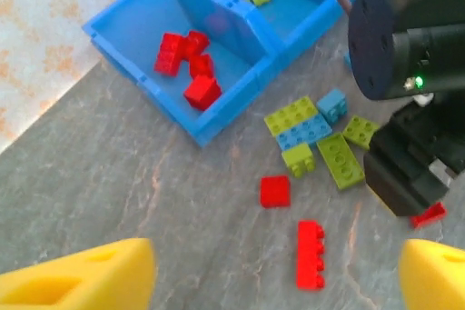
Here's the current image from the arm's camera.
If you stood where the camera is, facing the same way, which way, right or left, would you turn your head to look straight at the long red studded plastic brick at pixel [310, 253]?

Right.

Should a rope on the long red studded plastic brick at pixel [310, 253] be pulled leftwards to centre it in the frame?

Yes.

